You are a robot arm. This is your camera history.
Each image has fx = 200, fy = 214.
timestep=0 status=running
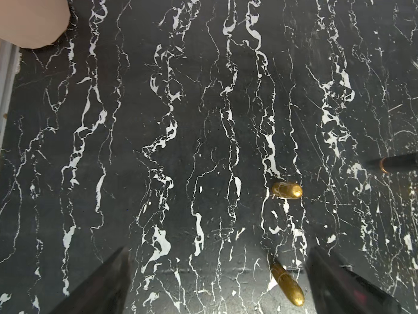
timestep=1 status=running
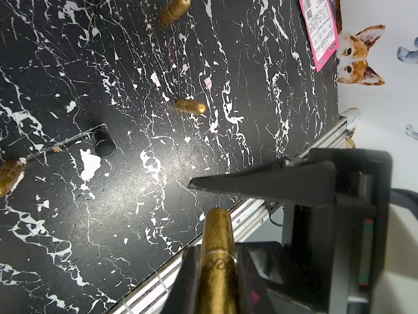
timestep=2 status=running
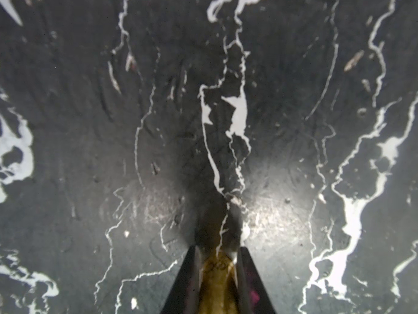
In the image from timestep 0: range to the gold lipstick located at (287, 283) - 23 centimetres
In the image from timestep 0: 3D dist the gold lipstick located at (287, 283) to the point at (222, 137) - 19 centimetres
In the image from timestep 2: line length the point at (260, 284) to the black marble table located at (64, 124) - 9 centimetres
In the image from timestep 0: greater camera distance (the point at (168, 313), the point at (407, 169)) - the point at (168, 313)
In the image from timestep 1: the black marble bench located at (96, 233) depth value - 32 centimetres
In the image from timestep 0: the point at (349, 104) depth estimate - 30 centimetres
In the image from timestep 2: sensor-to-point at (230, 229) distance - 10 centimetres
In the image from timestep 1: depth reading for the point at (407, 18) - 41 centimetres
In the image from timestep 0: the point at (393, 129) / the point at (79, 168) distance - 48 centimetres
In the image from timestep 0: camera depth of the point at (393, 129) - 30 centimetres
